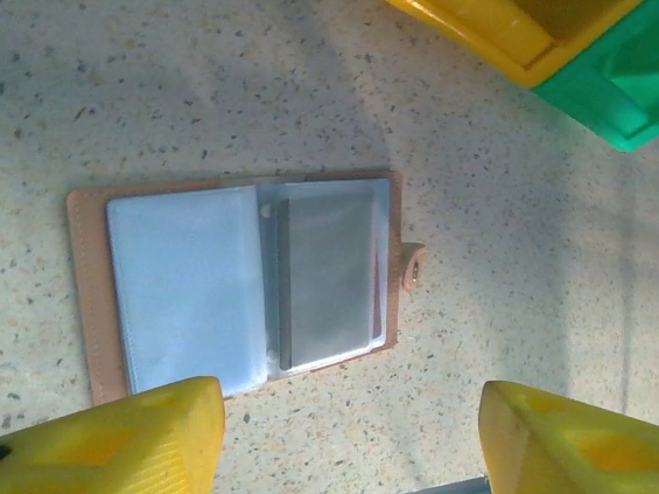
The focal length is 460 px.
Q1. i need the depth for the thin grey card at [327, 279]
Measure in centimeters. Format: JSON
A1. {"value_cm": 23.2}

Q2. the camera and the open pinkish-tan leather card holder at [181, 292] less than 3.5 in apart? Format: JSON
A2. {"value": false}

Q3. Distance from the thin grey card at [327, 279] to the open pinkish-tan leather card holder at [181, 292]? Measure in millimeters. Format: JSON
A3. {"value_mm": 72}

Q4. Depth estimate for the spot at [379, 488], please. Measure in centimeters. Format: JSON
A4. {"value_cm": 29.3}

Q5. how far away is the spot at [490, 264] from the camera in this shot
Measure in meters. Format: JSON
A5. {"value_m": 0.306}

